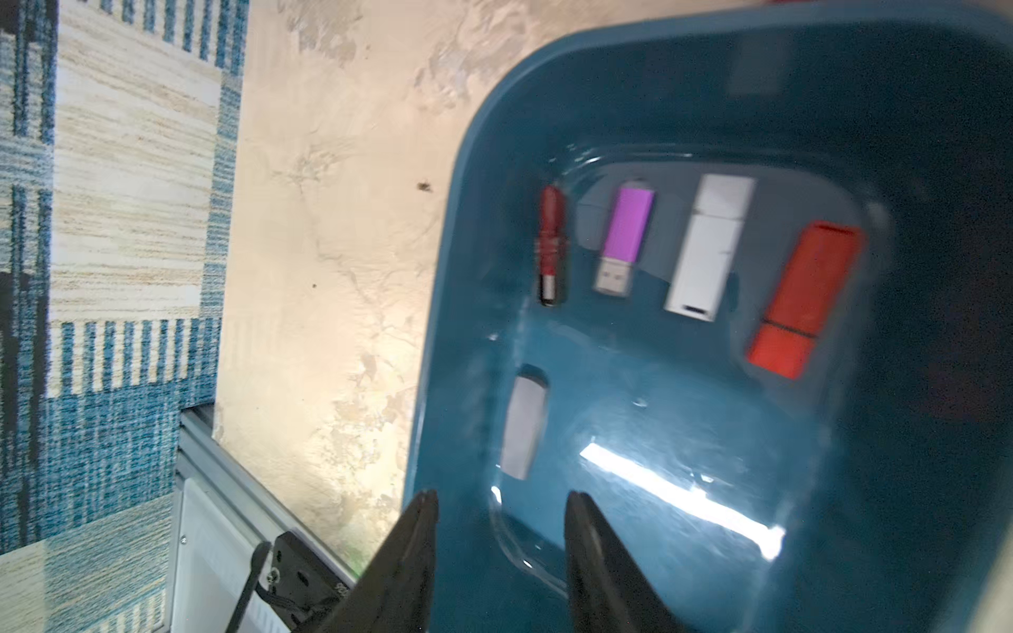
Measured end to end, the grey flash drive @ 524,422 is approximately 5.5 cm.
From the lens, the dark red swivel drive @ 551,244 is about 17.9 cm away.
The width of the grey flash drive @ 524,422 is 2.1 cm.
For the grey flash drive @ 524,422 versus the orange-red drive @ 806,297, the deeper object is the grey flash drive.
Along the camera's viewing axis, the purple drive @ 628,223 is 16.8 cm out.
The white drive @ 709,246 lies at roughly 15.3 cm from the camera.
